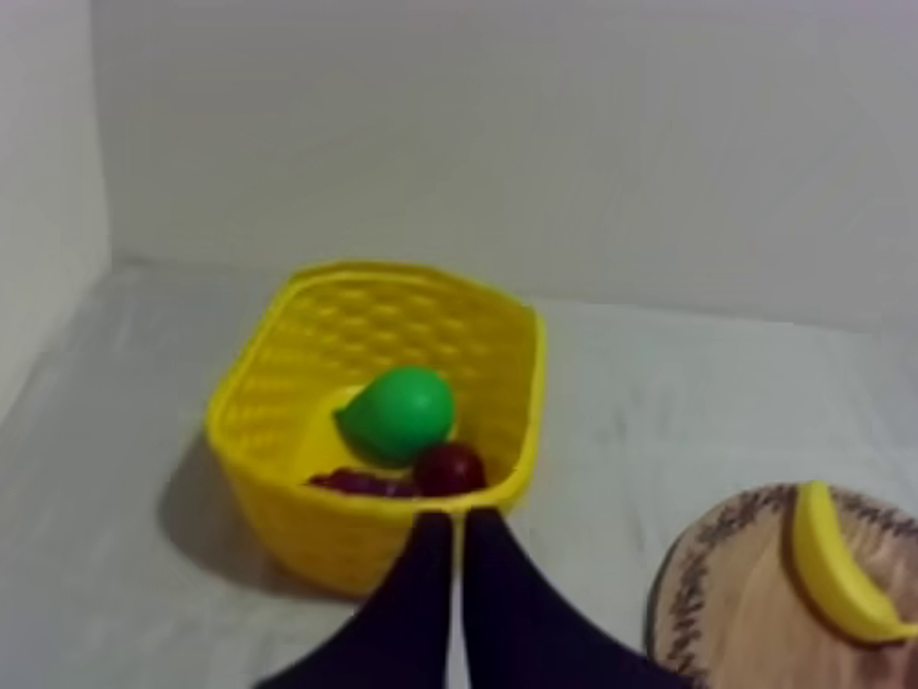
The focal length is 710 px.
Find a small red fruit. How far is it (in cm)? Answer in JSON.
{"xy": [449, 468], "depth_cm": 45.6}
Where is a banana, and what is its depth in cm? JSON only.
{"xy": [840, 574], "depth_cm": 40.8}
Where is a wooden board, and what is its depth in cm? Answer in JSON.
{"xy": [730, 612], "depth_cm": 41.5}
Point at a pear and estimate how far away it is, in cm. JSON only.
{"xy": [400, 413], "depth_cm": 49.1}
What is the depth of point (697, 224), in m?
0.67
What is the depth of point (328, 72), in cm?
60.8
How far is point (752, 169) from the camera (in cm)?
63.8
